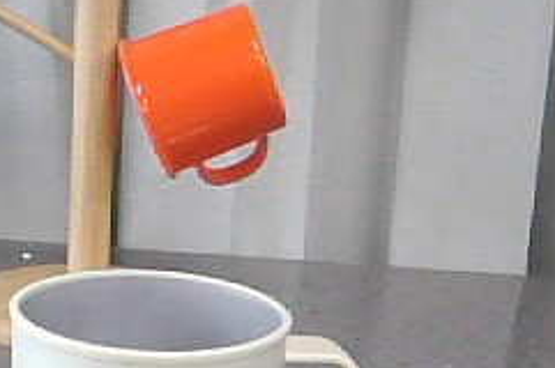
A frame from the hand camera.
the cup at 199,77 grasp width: 7 centimeters.
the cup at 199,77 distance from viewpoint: 55 centimeters.
